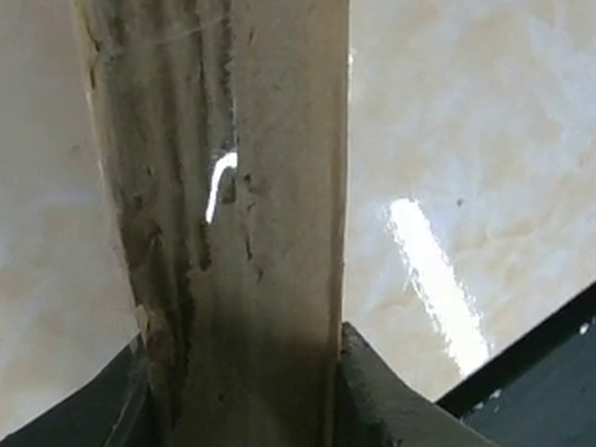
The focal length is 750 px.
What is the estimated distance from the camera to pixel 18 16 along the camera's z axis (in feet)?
0.672

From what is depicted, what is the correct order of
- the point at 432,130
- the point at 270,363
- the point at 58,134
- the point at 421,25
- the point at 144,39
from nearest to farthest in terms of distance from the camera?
the point at 144,39 → the point at 270,363 → the point at 58,134 → the point at 421,25 → the point at 432,130

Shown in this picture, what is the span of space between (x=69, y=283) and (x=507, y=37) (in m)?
0.180

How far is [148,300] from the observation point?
3.98 inches

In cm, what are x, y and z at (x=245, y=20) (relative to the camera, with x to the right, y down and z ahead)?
(-0.6, -2.4, 8.8)

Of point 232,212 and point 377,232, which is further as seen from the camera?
point 377,232

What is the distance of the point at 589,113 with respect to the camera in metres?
0.315

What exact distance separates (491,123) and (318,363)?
20.2 centimetres

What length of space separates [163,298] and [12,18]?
13.8cm

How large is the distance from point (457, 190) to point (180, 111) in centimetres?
22.4

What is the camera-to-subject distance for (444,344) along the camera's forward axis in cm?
33.4

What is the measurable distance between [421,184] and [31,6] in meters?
0.156

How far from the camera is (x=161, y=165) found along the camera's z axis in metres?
0.093

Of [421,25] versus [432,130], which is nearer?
[421,25]

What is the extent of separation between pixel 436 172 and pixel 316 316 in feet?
0.624

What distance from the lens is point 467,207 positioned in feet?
1.005

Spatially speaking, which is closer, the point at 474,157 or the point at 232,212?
the point at 232,212

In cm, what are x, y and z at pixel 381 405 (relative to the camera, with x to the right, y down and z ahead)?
(1.1, 2.4, 10.0)

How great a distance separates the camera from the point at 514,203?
1.041ft

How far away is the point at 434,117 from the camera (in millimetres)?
281

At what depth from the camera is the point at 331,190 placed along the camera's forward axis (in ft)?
0.342

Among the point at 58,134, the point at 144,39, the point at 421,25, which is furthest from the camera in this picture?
the point at 421,25

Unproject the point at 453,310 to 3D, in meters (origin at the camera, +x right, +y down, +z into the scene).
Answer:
(0.067, 0.038, 0.327)
